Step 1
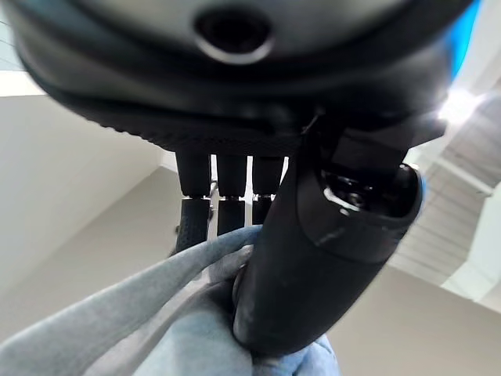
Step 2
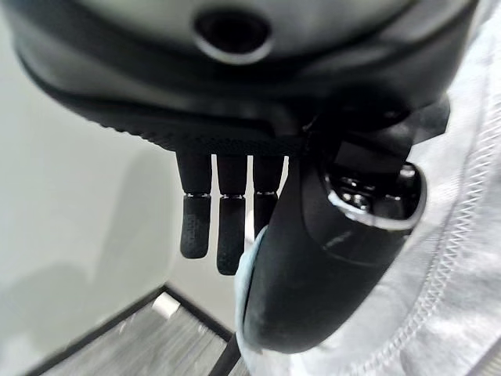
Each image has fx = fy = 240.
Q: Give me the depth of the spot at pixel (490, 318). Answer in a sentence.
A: The spot at pixel (490, 318) lies at roughly 5.6in from the camera.
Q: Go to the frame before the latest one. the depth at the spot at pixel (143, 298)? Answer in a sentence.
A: The camera sees the spot at pixel (143, 298) at a depth of 3.6in.
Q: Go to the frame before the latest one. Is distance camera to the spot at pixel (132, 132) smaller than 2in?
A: nope
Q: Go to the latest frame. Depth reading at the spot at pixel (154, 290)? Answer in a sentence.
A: From where the picture was taken, the spot at pixel (154, 290) is about 28.3in away.
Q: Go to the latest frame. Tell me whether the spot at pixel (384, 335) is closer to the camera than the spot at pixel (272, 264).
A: nope
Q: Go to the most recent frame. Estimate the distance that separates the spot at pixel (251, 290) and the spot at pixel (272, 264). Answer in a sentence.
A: distance from the spot at pixel (251, 290) to the spot at pixel (272, 264) is roughly 0.8in
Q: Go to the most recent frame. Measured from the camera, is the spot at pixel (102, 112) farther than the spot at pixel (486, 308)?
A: nope
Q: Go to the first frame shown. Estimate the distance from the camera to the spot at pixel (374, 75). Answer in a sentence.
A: The depth of the spot at pixel (374, 75) is 2.1in.
